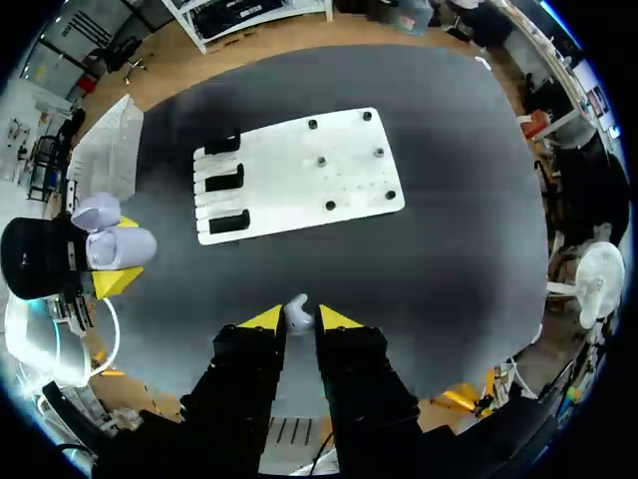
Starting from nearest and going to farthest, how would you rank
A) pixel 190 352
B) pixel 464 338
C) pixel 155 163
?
pixel 464 338, pixel 190 352, pixel 155 163

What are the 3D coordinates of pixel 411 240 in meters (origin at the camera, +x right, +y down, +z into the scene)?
(0.141, 0.012, 0.264)

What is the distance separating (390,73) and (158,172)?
1.518ft

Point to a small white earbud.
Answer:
(297,312)

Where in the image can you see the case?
[113, 243]

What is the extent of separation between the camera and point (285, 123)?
0.282m

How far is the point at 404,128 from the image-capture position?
26.8cm

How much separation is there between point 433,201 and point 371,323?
19.5 centimetres

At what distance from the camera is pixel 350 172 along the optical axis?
0.269m

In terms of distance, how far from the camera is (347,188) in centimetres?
26.9

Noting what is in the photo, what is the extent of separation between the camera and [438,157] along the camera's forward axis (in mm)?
261

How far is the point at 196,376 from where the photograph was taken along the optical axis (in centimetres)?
29.3

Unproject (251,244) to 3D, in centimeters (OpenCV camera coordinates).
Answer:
(-7.8, 1.7, 28.8)

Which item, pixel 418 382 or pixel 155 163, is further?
pixel 155 163

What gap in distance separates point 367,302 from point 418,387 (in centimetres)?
20.3

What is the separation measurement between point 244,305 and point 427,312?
26.8 cm

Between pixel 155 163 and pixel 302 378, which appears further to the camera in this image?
pixel 155 163

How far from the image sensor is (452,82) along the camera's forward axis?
0.257 metres

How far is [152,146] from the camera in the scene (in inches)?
12.74
